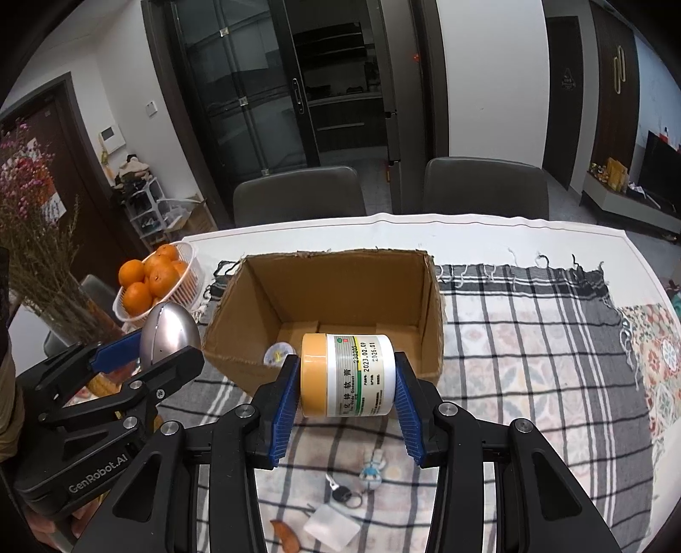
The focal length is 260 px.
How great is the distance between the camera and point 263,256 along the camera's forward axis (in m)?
0.320

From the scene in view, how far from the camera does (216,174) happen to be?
5.041ft

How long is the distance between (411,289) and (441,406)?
0.257 m

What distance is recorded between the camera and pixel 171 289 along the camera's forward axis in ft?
1.455

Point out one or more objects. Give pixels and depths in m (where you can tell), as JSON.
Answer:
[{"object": "clear packet", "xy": [332, 525]}, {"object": "yellow lid", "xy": [313, 375], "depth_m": 0.102}, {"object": "box", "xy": [336, 276], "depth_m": 0.327}]

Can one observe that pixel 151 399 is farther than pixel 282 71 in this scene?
No

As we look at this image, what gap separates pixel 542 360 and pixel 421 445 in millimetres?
371

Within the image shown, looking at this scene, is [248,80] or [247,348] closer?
[247,348]

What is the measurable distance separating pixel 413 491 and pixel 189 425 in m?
0.340

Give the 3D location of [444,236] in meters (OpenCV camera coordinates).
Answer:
(0.214, -0.121, 0.527)

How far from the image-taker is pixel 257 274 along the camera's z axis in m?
0.343

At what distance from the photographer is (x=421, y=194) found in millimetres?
1631

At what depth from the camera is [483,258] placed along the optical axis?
1.530ft

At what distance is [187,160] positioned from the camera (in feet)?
4.353

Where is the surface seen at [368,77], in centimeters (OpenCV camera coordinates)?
(30.6, -274.3, 248.9)

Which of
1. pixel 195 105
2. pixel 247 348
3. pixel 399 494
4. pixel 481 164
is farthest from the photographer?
pixel 195 105

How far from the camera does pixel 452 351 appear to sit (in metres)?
0.352

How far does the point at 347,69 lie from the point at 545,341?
3.613 meters
